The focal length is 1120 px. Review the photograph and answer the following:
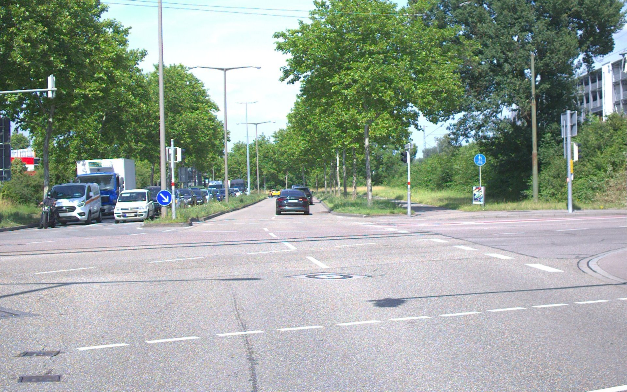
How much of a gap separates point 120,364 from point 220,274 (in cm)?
847

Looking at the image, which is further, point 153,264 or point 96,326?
point 153,264

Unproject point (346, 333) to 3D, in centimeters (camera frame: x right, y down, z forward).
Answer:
(34, 136, 1084)

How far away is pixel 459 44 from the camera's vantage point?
2319 inches

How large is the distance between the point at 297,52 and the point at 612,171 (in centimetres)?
1803

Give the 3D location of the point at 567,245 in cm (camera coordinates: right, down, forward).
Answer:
(574, 118, 2509)

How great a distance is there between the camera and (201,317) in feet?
39.7

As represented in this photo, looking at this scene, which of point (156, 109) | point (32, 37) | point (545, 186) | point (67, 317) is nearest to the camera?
point (67, 317)

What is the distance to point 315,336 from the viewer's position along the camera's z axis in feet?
34.9

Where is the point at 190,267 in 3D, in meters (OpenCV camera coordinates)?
(-2.06, 1.28, 19.10)

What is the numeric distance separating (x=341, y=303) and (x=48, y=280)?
5.54 meters

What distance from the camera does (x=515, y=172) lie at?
6977 centimetres

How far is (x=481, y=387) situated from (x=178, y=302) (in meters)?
6.11

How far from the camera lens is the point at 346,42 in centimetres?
5963

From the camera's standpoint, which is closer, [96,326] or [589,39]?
[96,326]

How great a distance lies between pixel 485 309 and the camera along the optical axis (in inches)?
499

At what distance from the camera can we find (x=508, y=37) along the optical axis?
63309 millimetres

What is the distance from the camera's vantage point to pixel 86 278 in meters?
17.1

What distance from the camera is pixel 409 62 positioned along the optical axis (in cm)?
5611

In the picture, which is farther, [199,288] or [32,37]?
[32,37]

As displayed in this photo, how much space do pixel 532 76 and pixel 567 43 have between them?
4860 millimetres

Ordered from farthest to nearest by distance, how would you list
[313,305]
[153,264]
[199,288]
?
[153,264] > [199,288] > [313,305]

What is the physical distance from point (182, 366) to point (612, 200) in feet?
166
